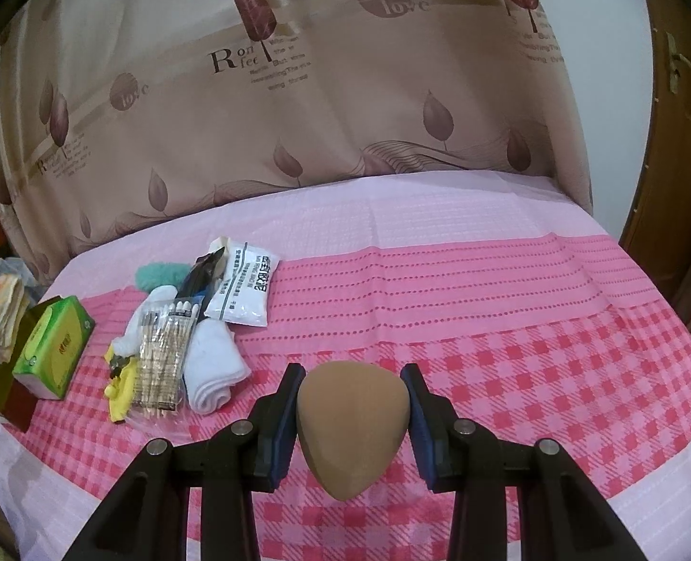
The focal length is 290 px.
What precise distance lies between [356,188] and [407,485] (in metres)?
0.401

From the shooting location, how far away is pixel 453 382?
0.184 meters

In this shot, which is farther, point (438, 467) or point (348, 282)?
point (348, 282)

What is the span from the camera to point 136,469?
0.051 meters

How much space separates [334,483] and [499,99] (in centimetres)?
52.7

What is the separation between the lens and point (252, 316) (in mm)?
245

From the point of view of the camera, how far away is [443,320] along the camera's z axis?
22.7 cm

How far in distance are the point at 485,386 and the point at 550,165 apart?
0.473 meters

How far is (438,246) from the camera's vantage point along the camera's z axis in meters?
0.304

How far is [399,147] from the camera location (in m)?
0.436

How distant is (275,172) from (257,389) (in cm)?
36.8

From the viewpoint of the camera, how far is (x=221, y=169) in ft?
1.482

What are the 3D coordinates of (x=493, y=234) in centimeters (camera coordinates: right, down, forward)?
(17.0, -5.5, 30.9)

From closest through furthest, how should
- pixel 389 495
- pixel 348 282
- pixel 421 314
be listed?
pixel 389 495
pixel 421 314
pixel 348 282

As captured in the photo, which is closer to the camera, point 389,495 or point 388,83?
point 389,495

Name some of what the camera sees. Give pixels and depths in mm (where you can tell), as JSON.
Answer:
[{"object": "teal fluffy puff", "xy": [159, 275], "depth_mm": 274}, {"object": "folded white towel", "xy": [214, 368], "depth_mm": 189}, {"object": "white printed sachet", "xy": [245, 283], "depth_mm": 268}, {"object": "tan teardrop-shaped makeup sponge", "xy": [352, 421], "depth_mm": 91}, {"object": "green block", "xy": [55, 349]}]

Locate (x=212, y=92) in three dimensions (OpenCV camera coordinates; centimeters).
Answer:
(-20.9, -29.7, 36.0)

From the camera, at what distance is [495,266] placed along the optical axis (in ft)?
0.873
